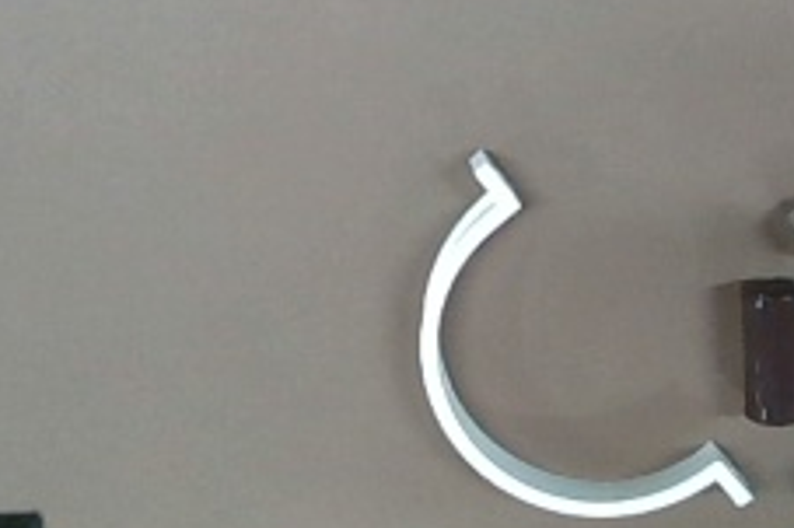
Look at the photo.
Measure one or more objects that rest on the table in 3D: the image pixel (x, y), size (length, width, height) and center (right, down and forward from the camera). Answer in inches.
white curved plastic piece: [701, 470], [7.8, 3.6, 0.8], [2.5, 2.0, 24.5] in

